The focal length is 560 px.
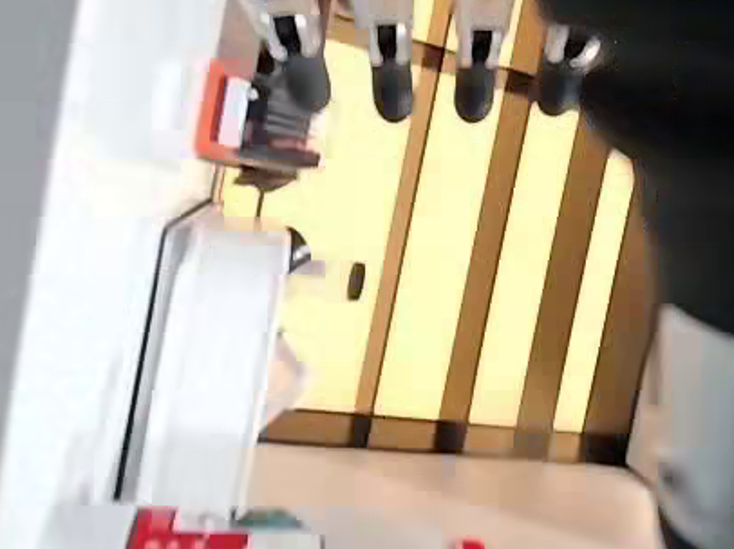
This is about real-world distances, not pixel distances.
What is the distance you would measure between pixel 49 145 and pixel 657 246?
0.398 feet

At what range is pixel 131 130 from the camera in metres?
0.189

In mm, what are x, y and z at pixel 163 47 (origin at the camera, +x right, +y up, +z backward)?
(-71, 81, -215)

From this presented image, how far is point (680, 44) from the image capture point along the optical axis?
0.049 metres

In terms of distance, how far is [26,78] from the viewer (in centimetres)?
12.7

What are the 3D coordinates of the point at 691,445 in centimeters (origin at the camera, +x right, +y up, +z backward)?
(4.3, -2.3, -6.9)

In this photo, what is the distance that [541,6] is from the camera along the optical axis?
60mm

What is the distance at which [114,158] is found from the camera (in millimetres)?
175

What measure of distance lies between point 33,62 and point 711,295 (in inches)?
5.26

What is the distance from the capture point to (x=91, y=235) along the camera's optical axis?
0.541ft

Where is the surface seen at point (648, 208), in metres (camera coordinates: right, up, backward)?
(0.032, 0.008, -0.061)

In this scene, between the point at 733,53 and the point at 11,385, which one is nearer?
the point at 733,53

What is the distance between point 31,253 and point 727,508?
0.450 feet

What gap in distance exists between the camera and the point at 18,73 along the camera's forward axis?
12.7 centimetres

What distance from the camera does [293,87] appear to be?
16.7cm

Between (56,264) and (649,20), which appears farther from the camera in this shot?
(56,264)

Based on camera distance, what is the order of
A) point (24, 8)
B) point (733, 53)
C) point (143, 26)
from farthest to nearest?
point (143, 26) > point (24, 8) > point (733, 53)

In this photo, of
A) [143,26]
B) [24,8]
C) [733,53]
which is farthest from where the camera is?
[143,26]

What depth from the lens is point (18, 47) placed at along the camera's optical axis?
127mm

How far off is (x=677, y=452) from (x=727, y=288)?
1.05 inches

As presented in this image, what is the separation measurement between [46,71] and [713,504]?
14.5 cm

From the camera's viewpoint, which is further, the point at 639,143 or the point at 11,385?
the point at 11,385
